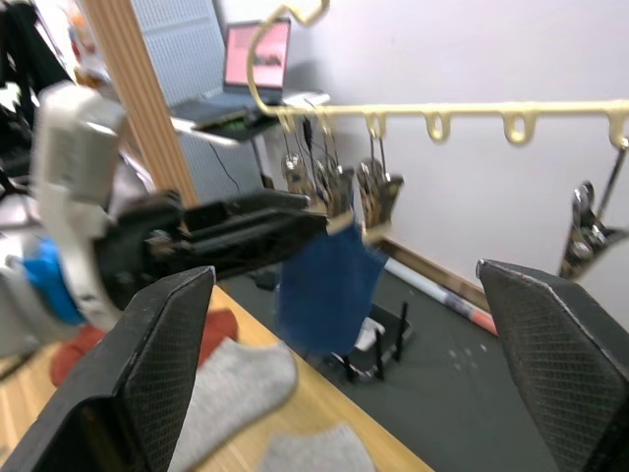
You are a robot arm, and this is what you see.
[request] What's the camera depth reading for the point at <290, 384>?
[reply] 39.0 centimeters
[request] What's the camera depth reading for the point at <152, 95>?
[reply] 45.5 centimeters
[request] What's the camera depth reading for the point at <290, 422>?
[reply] 36.3 centimeters
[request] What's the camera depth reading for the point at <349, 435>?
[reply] 34.4 centimeters
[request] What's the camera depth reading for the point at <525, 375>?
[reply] 8.2 centimeters
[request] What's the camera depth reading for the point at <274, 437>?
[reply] 35.2 centimeters
